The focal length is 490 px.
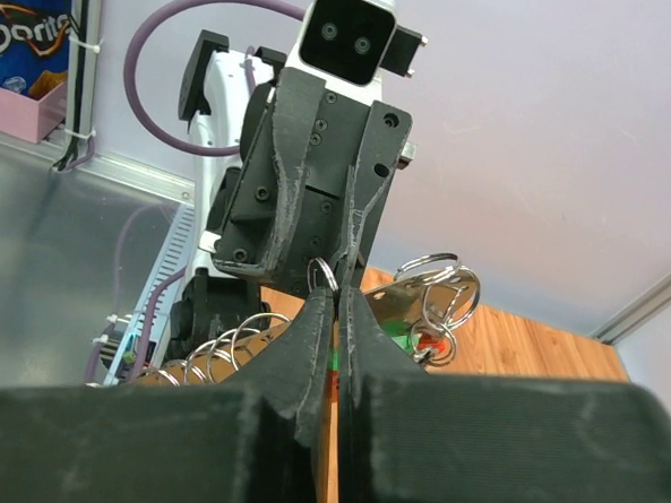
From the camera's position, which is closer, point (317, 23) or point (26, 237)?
point (317, 23)

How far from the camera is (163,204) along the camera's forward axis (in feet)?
2.348

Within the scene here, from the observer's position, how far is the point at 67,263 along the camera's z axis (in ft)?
1.913

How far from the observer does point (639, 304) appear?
0.906 meters

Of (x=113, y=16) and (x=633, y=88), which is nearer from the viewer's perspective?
(x=113, y=16)

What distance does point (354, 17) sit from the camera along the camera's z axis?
23.6 cm

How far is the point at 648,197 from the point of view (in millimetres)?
756

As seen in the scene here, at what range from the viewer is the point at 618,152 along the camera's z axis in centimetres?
70.5

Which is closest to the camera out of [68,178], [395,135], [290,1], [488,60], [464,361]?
[395,135]

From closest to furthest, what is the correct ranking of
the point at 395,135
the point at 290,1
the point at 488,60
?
the point at 395,135
the point at 290,1
the point at 488,60

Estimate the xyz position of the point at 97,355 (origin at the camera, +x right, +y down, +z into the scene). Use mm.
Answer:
(-256, 112, 521)

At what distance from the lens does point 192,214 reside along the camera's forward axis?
0.721 m

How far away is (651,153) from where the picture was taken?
704 millimetres

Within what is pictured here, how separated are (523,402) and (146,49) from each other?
2.293ft

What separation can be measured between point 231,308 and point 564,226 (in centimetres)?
59.2

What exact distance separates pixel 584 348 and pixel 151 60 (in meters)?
0.864

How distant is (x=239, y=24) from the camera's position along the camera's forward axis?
1.963 ft

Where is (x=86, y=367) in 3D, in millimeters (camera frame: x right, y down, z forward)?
(-262, 122, 509)

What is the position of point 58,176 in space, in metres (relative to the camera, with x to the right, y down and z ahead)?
(-0.386, -0.104, 0.670)

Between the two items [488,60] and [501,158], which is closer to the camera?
[488,60]

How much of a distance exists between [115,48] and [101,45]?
0.058 feet

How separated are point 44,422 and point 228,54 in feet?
1.644

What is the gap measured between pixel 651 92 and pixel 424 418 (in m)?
0.774
